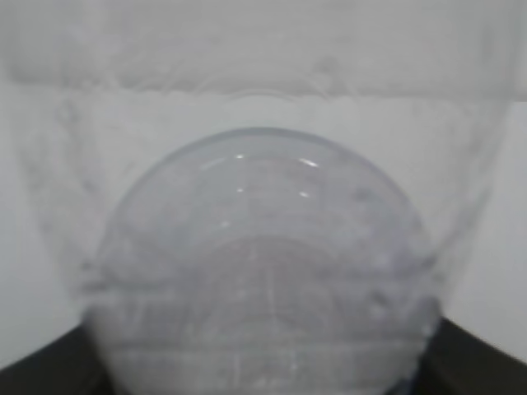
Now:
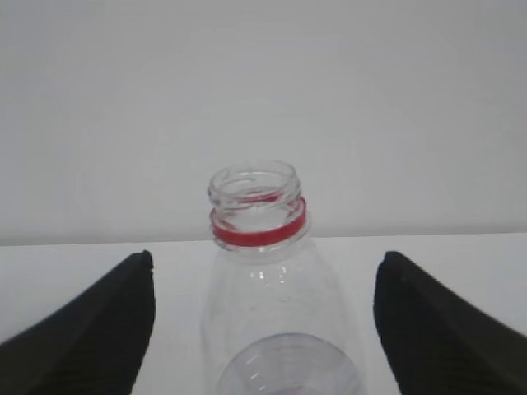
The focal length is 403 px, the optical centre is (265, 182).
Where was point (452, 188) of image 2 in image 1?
[507, 41]
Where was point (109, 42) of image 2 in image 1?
out of view
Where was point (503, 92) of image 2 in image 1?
out of view
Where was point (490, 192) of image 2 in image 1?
out of view
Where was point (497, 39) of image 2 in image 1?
out of view
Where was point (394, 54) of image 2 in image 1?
out of view
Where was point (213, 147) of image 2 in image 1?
out of view
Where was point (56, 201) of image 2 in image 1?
out of view
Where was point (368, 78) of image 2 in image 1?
out of view
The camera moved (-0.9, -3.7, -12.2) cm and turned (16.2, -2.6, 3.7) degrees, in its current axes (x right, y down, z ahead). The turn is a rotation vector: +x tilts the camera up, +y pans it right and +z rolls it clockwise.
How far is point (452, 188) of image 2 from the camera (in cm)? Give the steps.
Same point in image 1: (507, 41)
Lens distortion: small
Without the rotation = (507, 41) rotated by (-16.2, 2.6, -3.7) degrees = (511, 143)
Disparity in x = 511 - 452 = 59 px
Pixels from centre = 511 - 265 = 246 px
Depth = (focal length × move right - pixels from centre × move ahead) / disparity = (403 × (-0.9) - 246 × (-12.2)) / 59 = (-362.7 - (-3001.2)) / 59 = 2638.5 / 59 = 44.7 cm
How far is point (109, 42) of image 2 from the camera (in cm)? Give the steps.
Same point in image 1: out of view, so can't triangulate
Estimated depth ≈ 41.6 cm
